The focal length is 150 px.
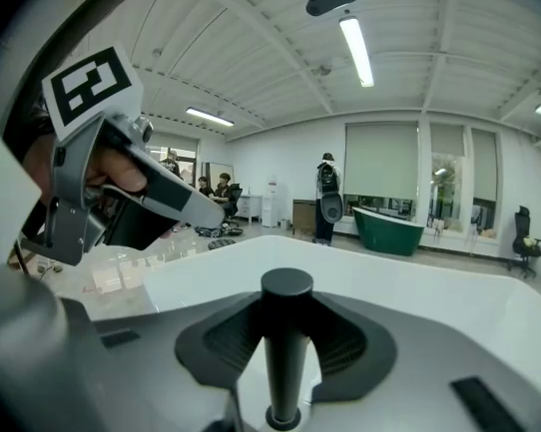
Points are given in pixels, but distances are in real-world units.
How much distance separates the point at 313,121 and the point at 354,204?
2230 millimetres

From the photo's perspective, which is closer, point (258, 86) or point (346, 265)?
point (346, 265)

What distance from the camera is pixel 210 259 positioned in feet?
2.063

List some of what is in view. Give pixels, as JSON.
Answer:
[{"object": "black handle", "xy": [284, 357]}]

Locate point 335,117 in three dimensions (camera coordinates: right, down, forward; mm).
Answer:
(1454, -2297, 2922)

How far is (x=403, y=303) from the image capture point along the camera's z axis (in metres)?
0.453

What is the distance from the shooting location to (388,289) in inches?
19.95

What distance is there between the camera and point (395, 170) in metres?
2.391

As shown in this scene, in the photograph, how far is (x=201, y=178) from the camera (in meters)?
3.725

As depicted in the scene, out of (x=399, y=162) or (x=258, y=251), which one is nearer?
(x=258, y=251)

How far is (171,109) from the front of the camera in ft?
9.843

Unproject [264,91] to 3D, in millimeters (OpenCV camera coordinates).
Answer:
(-185, -2435, 2487)

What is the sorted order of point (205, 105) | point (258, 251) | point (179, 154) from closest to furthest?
point (258, 251), point (205, 105), point (179, 154)

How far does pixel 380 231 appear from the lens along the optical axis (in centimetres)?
203.6

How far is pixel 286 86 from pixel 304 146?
1.471 m

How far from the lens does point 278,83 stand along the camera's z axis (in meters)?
2.220

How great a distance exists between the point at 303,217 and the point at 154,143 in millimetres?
4594

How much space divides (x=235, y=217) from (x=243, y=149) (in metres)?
2.214
